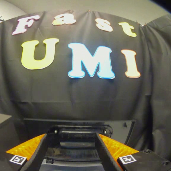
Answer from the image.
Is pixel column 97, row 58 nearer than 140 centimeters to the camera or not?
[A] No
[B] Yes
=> [B] Yes
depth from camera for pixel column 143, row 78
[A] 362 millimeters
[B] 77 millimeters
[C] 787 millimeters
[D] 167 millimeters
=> [C] 787 millimeters
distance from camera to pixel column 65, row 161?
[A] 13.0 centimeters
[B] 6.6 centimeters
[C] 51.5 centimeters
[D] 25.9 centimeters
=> [D] 25.9 centimeters
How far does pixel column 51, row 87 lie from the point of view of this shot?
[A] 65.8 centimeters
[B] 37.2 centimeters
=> [A] 65.8 centimeters
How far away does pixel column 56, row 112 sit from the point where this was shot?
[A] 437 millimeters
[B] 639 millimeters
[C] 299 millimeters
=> [B] 639 millimeters
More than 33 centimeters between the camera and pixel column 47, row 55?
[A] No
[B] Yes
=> [B] Yes
